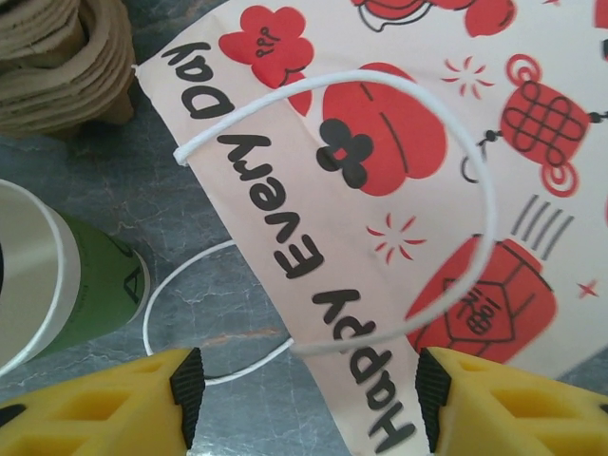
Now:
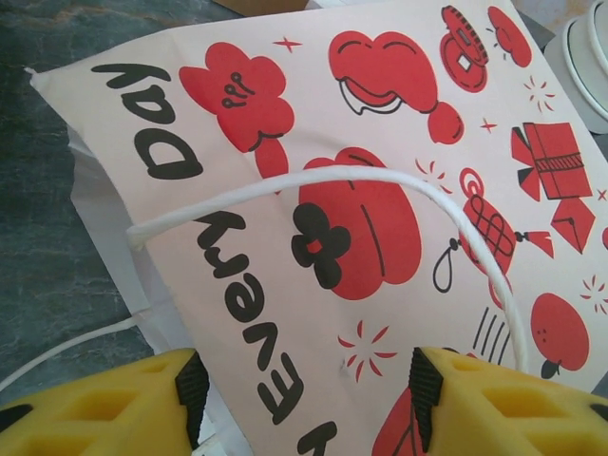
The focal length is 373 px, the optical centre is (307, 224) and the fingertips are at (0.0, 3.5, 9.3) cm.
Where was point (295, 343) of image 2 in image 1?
[318, 229]
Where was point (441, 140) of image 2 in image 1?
[481, 32]
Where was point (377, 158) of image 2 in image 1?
[397, 68]
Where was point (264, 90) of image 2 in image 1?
[287, 34]
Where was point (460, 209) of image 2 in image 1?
[504, 99]
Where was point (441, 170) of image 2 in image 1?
[480, 64]
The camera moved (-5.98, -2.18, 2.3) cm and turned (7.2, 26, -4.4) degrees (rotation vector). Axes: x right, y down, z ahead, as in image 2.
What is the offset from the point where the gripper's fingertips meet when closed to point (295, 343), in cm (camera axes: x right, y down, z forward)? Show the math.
In image 1: (318, 229)
Lens distortion: small
Corrected for the turn = (318, 229) rotated by (-7.2, -26, 4.4) degrees = (135, 274)
Shift in x = 135 - 295 = -160 px
Pixels from centre = 135 - 307 = -172 px
Depth = (focal length · move right - pixels from centre · move ahead) / shift = (373 · (-5.98) - (-172) · 2.3) / (-160) = (-2230.54 - (-395.6)) / (-160) = -1834.94 / (-160) = 11.5 cm
Right of the camera = (x - centre x) · depth / focal length = (295 - 307) · 11.5 / 373 = -0.4 cm
Down from the camera = (y - centre y) · depth / focal length = (343 - 224) · 11.5 / 373 = 3.7 cm
Offset = (right, down, depth) - fingertips = (-0.4, 3.7, 11.5) - (0.0, 3.5, 9.3) = (-0.4, 0.2, 2.2) cm
Between the fingers? no
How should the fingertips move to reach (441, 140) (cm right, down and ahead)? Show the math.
In image 1: (481, 32)
Lens distortion: small
Corrected for the turn = (481, 32) rotated by (-7.2, -26, 4.4) degrees = (307, 109)
Shift in x = 307 - 441 = -134 px
Pixels from centre = 307 - 307 = 0 px
Depth = (focal length · move right - pixels from centre · move ahead) / shift = (373 · (-5.98) - 0 · 2.3) / (-134) = (-2230.54 - 0) / (-134) = -2230.54 / (-134) = 16.6 cm
Right of the camera = (x - centre x) · depth / focal length = (441 - 307) · 16.6 / 373 = 6.0 cm
Down from the camera = (y - centre y) · depth / focal length = (140 - 224) · 16.6 / 373 = -3.7 cm
Offset = (right, down, depth) - fingertips = (6.0, -3.7, 16.6) - (0.0, 3.5, 9.3) = (6.0, -7.2, 7.3) cm
Between the fingers? no
